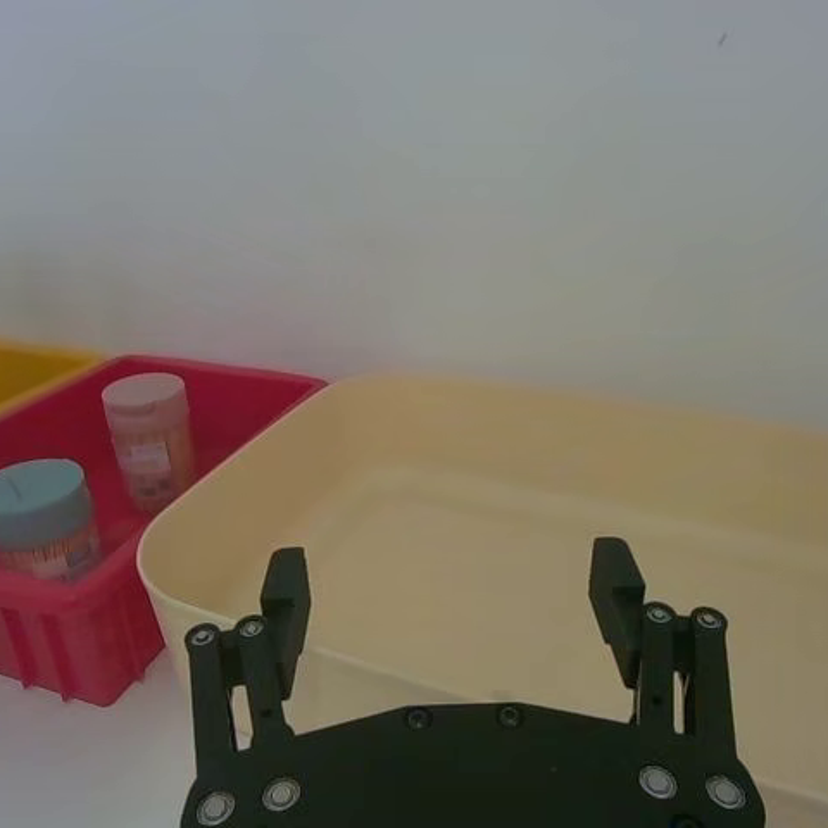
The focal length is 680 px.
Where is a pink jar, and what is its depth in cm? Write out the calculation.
Pixel: (145, 404)
Endpoints: (116, 449), (189, 432)
Apparent size = √((189 − 116)² + (449 − 432)²) = 75 px
Physical size ≈ 4.3 cm
Depth = focal length × physical size ÷ apparent size = 680 × 4.3 ÷ 75 = 39.0 cm
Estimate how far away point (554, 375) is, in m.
0.442
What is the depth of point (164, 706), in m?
0.301
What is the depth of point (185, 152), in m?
0.451
